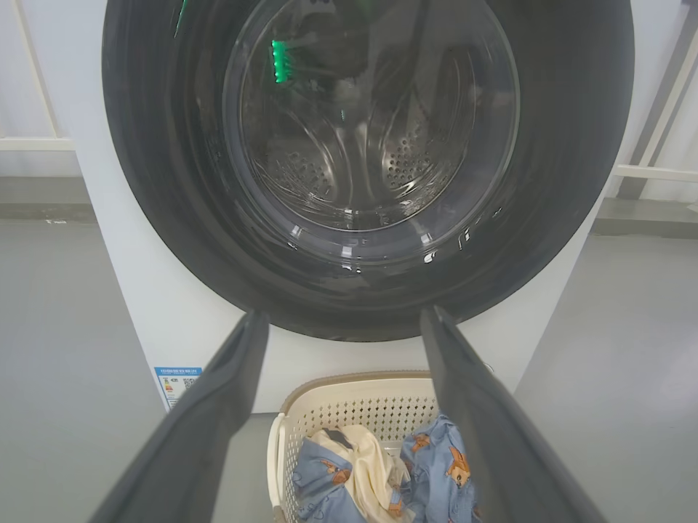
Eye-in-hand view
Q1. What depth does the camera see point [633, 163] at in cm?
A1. 142.9 cm

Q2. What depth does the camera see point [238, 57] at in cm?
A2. 34.6 cm

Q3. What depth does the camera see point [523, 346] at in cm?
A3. 55.7 cm

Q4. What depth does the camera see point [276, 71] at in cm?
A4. 36.7 cm

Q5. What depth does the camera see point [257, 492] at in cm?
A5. 49.8 cm

